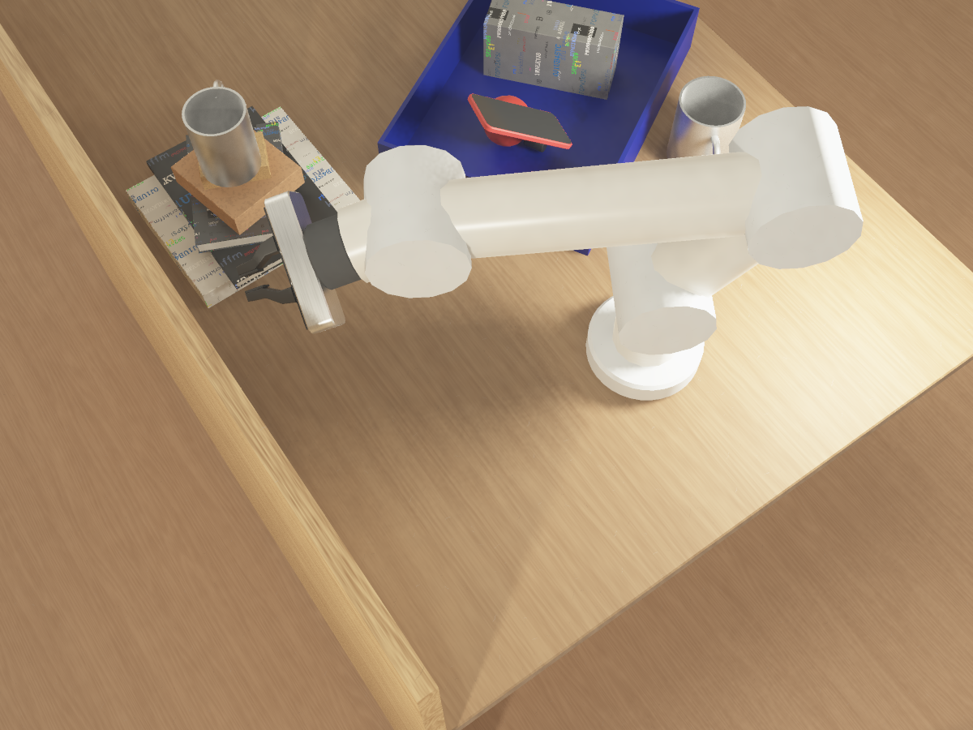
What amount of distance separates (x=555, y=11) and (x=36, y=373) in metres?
1.38

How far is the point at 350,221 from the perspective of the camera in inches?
42.37

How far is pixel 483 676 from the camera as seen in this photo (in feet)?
3.74

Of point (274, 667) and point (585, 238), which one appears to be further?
point (274, 667)

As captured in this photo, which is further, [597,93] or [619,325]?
[597,93]

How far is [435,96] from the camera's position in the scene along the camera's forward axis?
59.07 inches

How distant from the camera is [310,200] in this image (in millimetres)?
1376

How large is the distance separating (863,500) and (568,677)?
0.68m

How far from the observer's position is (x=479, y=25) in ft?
5.14

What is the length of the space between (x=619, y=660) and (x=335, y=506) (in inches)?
35.91

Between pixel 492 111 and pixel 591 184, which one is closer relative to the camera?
pixel 591 184

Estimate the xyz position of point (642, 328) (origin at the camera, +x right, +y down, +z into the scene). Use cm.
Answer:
(16.9, -3.9, 115.5)

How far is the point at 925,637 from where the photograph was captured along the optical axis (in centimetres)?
196.8

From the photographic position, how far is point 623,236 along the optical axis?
3.442ft

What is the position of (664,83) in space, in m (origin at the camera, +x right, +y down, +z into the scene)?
(0.242, -0.381, 1.450)

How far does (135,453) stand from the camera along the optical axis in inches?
84.07

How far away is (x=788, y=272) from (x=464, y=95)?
0.51 m
